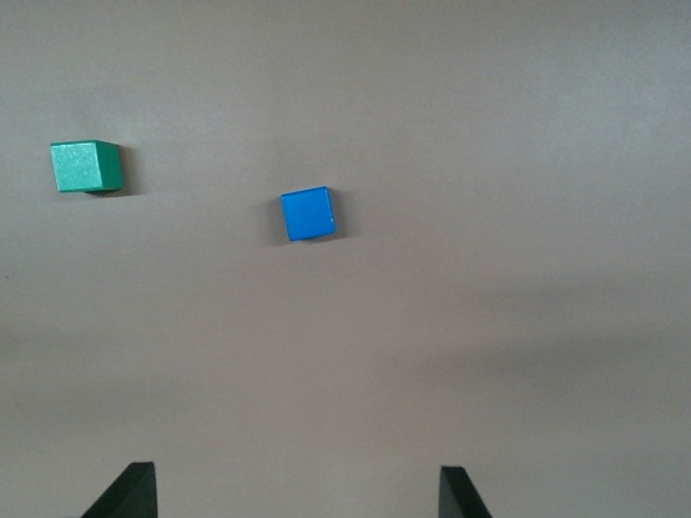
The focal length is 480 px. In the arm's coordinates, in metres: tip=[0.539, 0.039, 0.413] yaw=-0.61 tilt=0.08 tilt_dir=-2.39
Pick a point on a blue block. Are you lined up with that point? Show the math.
Blue block: pixel (308, 214)
Where the gripper would land: (327, 284)
Gap right in the image ≈ -0.018 m
Gap up in the image ≈ 0.083 m
Image right, in the arm's axes = (cos(yaw), sin(yaw)) = (cos(-0.61), sin(-0.61)) = (0.820, -0.573)
Image up, in the arm's axes = (-sin(yaw), cos(yaw)) = (0.573, 0.820)
Move = gap right * image right + gap up * image up = -0.018 * (0.820, -0.573) + 0.083 * (0.573, 0.820) = (0.033, 0.078) m
New position = tip + move = (0.539, 0.039) + (0.033, 0.078) = (0.572, 0.117) m
Distance to move = sqrt(0.033^2 + 0.078^2) = 0.085 m
Lined up (within 0.02 m)? 0.085 >= 0.02, so no
